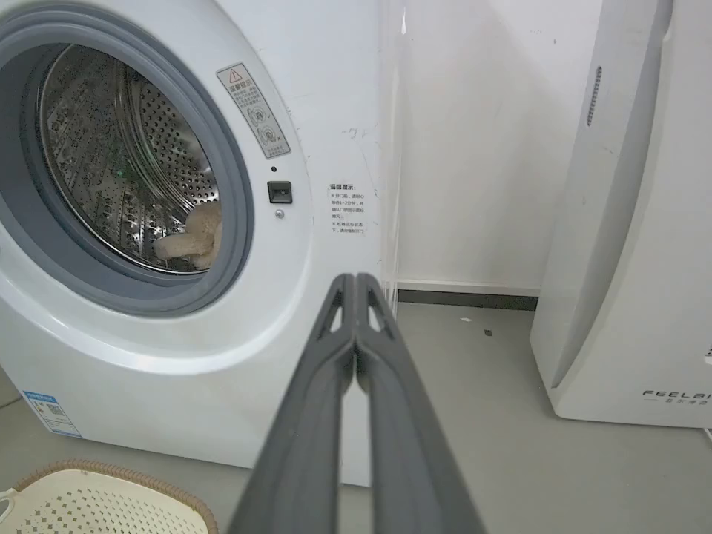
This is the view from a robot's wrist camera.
How far apart are the spot at pixel (77, 30) and the spot at pixel (221, 62) in real space, point to point, in cm?
Answer: 13.3cm.
camera to the spot at pixel (242, 156) distance pls
(in cm)
Answer: 34.3cm.
Estimate the distance from the camera to the spot at pixel (637, 276). (in cm)
Answer: 47.8cm.
What distance separates the spot at pixel (77, 30) from the camera, in cm?
Answer: 29.9cm.
The spot at pixel (221, 62) is less than 10cm from camera, true?
Answer: No.
How far away from the viewer does the spot at pixel (272, 127) sit, in cm?
Answer: 31.9cm.
Please report the distance between the lens and the spot at pixel (49, 255). (in cm)
Answer: 44.7cm.
